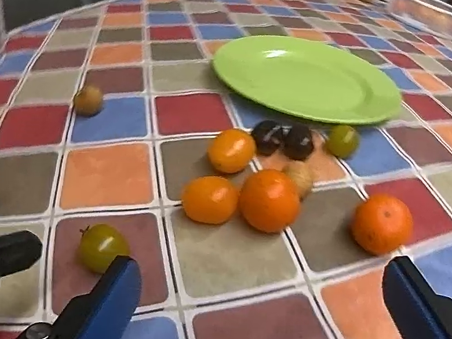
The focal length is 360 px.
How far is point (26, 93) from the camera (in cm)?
31.2
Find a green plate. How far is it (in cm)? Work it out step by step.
Location: (309, 79)
Opposite edges: (215, 54), (400, 104)
Span in the image = √((400 − 215)² + (104 − 54)²) = 192 px
Actual span ≈ 21.6 cm
Distance from the camera = focal length × actual span ÷ span in the image = 360 × 21.6 ÷ 192 = 40.5 cm
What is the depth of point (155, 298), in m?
0.176
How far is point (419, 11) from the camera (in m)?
0.831
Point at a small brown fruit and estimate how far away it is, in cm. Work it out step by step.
Location: (300, 174)
Opposite edges: (291, 162), (310, 192)
Span in the image = √((310 − 291)² + (192 − 162)²) = 36 px
Actual span ≈ 2.5 cm
Distance from the camera = focal length × actual span ÷ span in the image = 360 × 2.5 ÷ 36 = 25.0 cm
